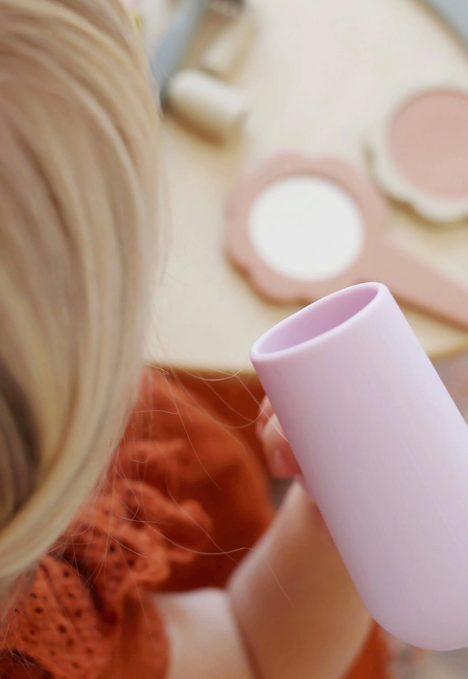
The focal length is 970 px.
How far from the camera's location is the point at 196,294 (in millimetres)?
543

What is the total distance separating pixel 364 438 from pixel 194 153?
0.28m

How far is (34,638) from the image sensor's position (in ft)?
1.39

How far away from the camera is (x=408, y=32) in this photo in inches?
24.0

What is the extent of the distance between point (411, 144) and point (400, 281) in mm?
94

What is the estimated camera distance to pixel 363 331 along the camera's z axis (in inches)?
13.5

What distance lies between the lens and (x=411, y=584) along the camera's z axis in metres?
0.36

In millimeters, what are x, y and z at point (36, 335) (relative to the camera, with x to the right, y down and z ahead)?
(-58, -1, 284)

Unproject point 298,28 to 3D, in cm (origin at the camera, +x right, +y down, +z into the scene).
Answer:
(4, -20, 61)

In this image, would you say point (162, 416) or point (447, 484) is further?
point (162, 416)

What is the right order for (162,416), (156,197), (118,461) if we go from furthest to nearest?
(162,416)
(118,461)
(156,197)

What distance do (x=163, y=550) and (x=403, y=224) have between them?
23 cm

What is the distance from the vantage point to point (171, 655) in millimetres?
502

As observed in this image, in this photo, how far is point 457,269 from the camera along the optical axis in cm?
55

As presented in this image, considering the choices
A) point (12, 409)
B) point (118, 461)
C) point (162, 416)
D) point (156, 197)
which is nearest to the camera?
point (12, 409)

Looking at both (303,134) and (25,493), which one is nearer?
(25,493)

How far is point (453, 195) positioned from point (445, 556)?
0.27 metres

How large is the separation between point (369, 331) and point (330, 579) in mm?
198

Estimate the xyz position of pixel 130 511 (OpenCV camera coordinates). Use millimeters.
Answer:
(-55, 90, 506)

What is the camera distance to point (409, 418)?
351 mm

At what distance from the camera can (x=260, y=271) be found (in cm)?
54

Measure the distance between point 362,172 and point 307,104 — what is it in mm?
59

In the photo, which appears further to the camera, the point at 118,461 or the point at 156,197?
the point at 118,461
